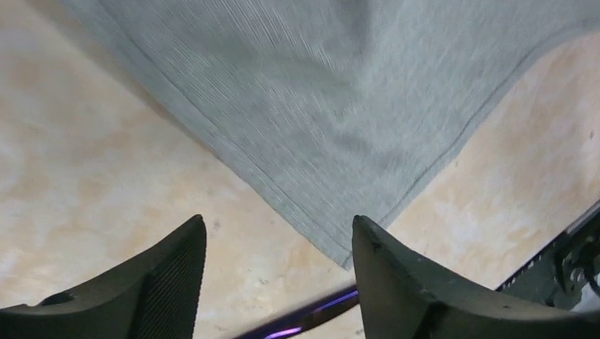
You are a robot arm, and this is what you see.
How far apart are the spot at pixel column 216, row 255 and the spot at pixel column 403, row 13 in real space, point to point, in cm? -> They're about 16.9 centimeters apart.
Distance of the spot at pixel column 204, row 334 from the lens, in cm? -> That's 23.0 centimeters.
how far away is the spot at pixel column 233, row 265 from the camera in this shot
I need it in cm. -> Close to 22.3 centimeters.
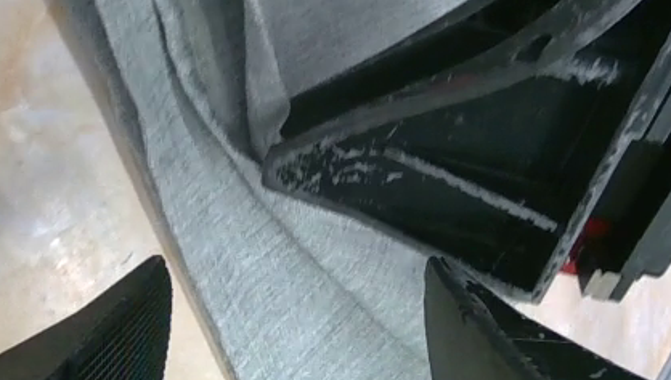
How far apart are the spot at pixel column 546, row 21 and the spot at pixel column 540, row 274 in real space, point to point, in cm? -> They're about 6.3 centimeters apart.
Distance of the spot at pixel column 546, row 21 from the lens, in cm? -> That's 15.3 centimeters.
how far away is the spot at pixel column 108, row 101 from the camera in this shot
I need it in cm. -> Close to 17.4 centimeters.
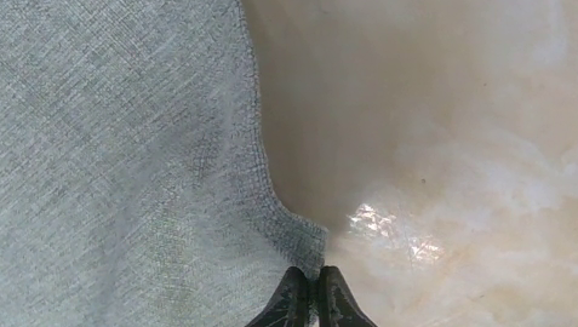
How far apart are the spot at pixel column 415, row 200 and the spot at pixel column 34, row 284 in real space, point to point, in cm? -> They're about 14.9 centimeters apart.
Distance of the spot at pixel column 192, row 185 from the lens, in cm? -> That's 16.2 centimeters.
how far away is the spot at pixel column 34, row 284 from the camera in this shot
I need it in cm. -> Close to 20.5 centimeters.
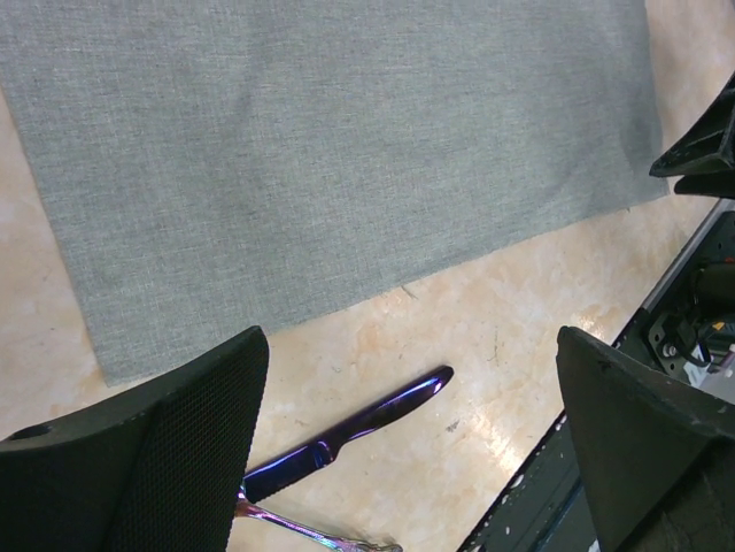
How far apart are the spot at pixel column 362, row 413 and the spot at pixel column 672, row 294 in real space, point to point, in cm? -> They're about 34.1 centimeters apart.
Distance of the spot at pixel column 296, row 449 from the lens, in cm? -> That's 31.2 centimeters.
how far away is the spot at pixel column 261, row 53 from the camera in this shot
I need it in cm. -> Close to 29.5 centimeters.
